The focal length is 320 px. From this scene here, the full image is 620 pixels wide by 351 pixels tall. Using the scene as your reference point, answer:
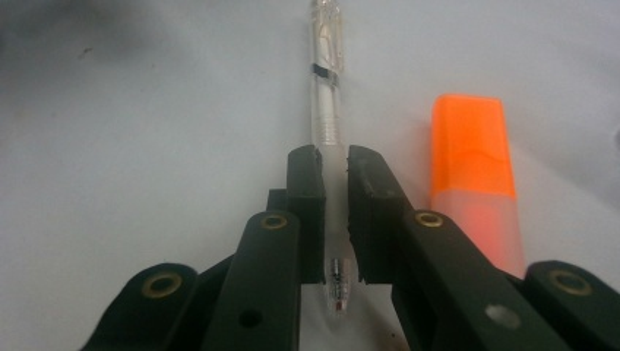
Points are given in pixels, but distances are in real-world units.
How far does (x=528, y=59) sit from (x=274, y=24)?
12.2 cm

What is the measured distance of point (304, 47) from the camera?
0.152 metres

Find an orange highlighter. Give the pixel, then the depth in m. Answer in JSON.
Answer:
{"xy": [468, 154], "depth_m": 0.103}

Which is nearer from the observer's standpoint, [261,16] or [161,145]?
[161,145]

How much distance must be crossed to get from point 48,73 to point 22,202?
6.8 centimetres

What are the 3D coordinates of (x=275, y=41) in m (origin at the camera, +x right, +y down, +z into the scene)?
(-0.017, -0.065, 0.155)

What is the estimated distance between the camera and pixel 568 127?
4.94 inches

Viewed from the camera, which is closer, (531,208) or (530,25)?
(531,208)

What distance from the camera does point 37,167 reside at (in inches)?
4.86

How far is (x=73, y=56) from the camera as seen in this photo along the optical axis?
154 millimetres

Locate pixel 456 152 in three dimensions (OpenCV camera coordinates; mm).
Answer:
(48, -7, 103)

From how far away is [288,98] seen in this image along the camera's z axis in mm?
137

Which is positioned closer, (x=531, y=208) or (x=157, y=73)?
(x=531, y=208)

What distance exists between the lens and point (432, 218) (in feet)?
0.245

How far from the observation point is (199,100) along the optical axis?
138 millimetres

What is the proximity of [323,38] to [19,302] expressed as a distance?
14.8 centimetres

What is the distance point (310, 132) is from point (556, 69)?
0.116 m

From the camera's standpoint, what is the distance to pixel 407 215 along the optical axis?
0.076 metres

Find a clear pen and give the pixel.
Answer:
[326, 94]
